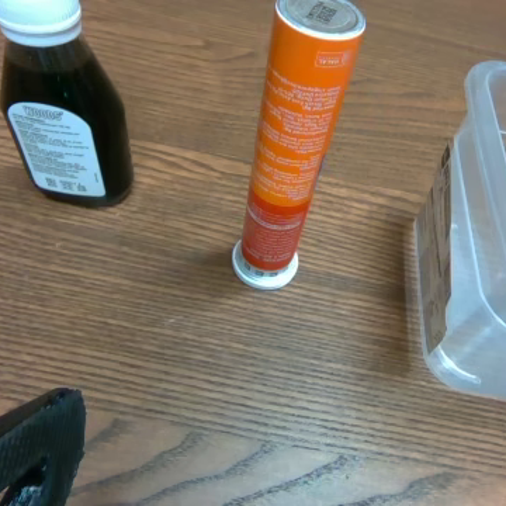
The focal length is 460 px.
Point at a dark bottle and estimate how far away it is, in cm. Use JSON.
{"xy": [61, 100], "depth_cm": 18.7}
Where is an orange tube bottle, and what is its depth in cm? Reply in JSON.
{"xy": [319, 26], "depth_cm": 12.9}
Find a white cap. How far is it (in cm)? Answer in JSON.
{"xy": [38, 21], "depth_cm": 16.3}
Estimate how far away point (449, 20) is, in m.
0.449
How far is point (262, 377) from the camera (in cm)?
20.8
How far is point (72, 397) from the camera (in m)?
0.092
